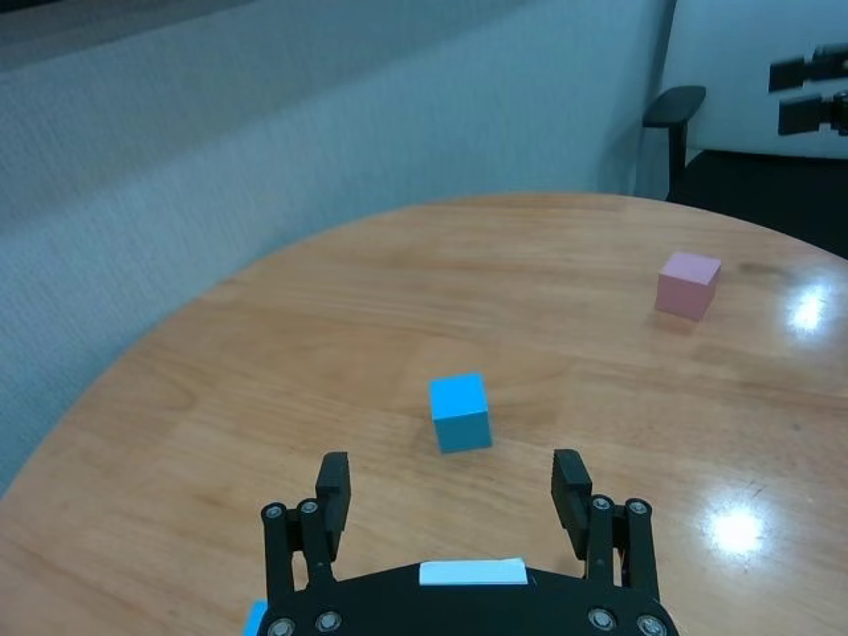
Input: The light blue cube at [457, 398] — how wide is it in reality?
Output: To fit around the light blue cube at [457, 398], the fingers should spread 30 millimeters.
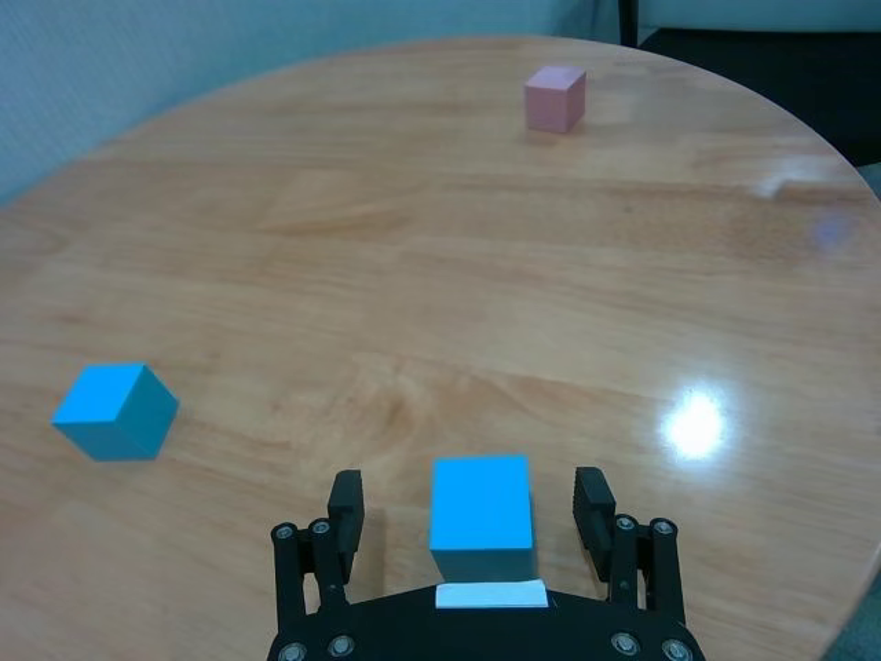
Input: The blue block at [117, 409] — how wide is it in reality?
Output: To fit around the blue block at [117, 409], the fingers should spread 43 millimeters.
